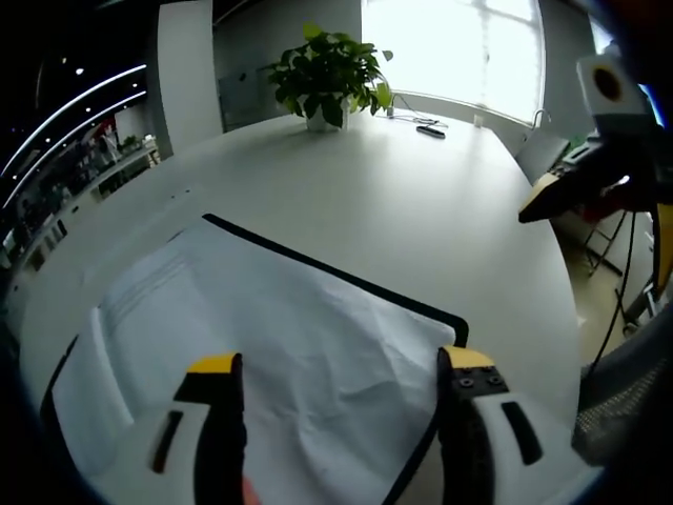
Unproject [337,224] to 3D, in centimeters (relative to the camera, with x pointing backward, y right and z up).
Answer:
(-22.9, -0.2, 2.9)

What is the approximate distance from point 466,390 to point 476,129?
1.37 meters

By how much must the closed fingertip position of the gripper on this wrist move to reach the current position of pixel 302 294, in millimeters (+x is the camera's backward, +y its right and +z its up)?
(-35, -29, 30)

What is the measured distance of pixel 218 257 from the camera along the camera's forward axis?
18.7cm

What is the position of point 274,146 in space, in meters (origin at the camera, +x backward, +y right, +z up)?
(-0.496, -0.161, 0.265)

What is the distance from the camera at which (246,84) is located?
2146 mm

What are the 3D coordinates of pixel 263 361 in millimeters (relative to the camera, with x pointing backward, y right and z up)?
(-114, -45, -64)

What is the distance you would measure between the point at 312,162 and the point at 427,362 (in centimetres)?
36.9

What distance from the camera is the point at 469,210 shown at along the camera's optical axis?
0.25m

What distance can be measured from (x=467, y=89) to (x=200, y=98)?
2816 mm

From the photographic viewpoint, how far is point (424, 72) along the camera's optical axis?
1.44 meters

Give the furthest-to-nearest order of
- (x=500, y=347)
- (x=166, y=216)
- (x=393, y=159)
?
1. (x=393, y=159)
2. (x=166, y=216)
3. (x=500, y=347)

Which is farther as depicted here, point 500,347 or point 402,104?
point 402,104

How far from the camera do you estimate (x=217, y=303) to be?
0.15m

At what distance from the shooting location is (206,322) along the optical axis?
0.13 meters

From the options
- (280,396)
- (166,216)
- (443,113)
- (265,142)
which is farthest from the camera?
(443,113)

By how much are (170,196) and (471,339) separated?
0.50 metres

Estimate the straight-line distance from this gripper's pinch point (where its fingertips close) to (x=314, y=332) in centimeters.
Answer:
2.4

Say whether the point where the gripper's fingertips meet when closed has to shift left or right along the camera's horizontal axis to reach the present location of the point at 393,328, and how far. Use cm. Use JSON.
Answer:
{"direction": "right", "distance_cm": 2.9}

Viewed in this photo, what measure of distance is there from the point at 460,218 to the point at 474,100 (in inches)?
81.52

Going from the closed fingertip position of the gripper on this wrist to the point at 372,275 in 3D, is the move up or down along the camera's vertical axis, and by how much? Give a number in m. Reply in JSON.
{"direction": "up", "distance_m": 0.040}

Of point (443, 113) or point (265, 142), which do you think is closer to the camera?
point (265, 142)

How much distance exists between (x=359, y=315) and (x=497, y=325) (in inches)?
4.36

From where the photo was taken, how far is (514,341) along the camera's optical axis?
4.67 inches

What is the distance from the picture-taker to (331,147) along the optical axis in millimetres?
456

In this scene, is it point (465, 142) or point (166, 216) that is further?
point (465, 142)

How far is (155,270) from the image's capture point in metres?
0.17
